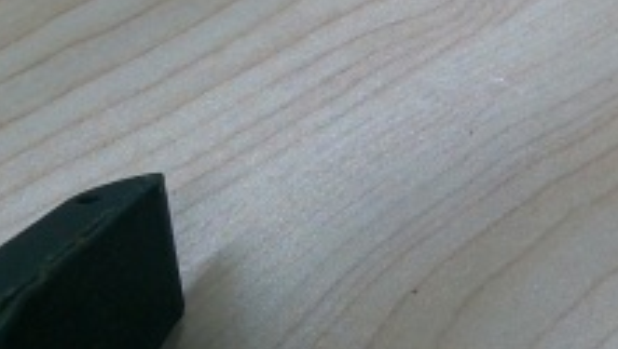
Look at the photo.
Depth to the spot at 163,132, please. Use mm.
109 millimeters
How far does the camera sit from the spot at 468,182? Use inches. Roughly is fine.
4 inches
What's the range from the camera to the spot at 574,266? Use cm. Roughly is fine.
9 centimeters
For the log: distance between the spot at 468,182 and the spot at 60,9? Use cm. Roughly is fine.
8 centimeters
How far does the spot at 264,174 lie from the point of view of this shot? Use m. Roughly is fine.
0.10 meters
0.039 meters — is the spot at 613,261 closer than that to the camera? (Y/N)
N
